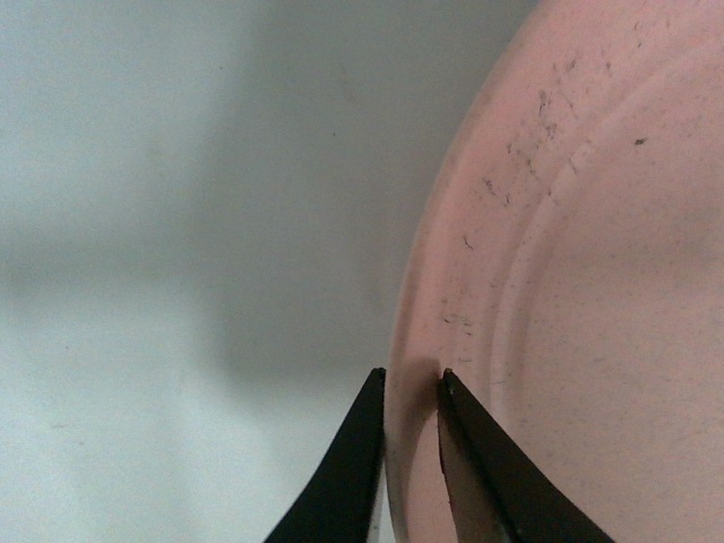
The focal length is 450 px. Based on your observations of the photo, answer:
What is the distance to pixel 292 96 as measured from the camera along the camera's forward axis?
102 millimetres

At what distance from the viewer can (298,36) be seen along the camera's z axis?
0.326ft

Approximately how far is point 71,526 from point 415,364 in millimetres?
107

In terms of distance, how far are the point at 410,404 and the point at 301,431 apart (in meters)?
0.045

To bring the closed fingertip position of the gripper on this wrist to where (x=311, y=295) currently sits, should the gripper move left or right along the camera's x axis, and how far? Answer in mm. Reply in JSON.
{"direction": "left", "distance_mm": 21}

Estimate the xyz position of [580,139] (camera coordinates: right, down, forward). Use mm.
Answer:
(47, -30, 97)

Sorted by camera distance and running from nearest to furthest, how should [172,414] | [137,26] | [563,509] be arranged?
[563,509], [137,26], [172,414]

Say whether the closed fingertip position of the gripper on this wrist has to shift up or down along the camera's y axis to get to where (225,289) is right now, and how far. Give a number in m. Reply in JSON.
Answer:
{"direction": "up", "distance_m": 0.019}

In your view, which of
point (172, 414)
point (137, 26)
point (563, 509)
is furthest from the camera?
point (172, 414)

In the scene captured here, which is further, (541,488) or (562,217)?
(562,217)

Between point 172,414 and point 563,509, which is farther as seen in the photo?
point 172,414

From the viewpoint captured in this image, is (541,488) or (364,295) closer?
(541,488)

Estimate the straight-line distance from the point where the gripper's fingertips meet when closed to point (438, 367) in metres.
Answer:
0.009

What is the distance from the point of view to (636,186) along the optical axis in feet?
0.331

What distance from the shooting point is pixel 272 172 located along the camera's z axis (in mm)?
105

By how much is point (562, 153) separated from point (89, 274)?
11.2cm

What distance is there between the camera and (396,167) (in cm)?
10.7

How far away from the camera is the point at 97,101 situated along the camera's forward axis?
98 millimetres

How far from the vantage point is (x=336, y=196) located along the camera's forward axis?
0.108 meters

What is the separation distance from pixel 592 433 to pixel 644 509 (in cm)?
2.8

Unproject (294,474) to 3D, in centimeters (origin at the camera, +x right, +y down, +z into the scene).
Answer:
(-1.8, 5.4, 12.3)

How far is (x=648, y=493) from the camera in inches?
4.59

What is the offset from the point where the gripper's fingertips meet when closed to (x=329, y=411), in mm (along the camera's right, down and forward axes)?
(-17, 14, 18)

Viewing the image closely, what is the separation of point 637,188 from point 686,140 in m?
0.015

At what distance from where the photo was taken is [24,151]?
0.099 m

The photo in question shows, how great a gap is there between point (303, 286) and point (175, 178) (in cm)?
3.9

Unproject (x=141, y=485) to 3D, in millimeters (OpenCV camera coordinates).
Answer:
(-59, 56, 120)
